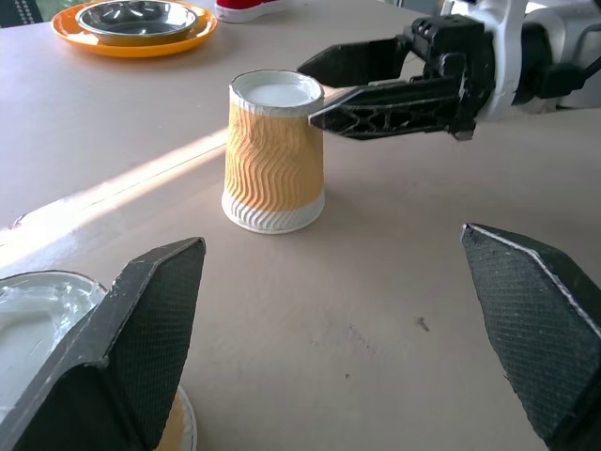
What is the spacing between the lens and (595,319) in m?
0.06

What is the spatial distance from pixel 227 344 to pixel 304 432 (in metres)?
0.06

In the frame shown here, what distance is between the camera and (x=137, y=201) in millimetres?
271

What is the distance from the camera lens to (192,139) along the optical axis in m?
0.34

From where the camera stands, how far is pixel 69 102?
1.252 ft

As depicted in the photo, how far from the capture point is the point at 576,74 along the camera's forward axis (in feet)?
0.68

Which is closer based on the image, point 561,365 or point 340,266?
point 561,365

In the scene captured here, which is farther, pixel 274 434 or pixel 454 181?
pixel 454 181

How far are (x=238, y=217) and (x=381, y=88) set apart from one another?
12.4 cm

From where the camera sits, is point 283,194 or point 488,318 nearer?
point 488,318

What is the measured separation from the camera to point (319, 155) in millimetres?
247

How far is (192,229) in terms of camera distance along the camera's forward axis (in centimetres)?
25.1

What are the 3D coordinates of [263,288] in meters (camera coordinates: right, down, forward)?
(-0.023, 0.036, 0.220)

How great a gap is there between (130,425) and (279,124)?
0.18 meters

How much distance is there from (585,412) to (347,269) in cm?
17.5

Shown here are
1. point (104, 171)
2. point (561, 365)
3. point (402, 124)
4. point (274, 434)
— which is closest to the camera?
point (561, 365)

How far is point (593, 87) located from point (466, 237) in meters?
0.21

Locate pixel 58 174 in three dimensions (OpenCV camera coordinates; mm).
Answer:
(-194, -43, 289)

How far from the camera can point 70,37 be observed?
17.51 inches

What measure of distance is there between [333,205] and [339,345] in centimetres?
11.6

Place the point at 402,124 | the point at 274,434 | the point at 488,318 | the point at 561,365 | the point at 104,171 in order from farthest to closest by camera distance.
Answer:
the point at 104,171
the point at 402,124
the point at 274,434
the point at 488,318
the point at 561,365

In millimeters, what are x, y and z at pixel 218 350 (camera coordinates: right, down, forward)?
(-43, 64, 189)

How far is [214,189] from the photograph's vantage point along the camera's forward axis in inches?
11.37
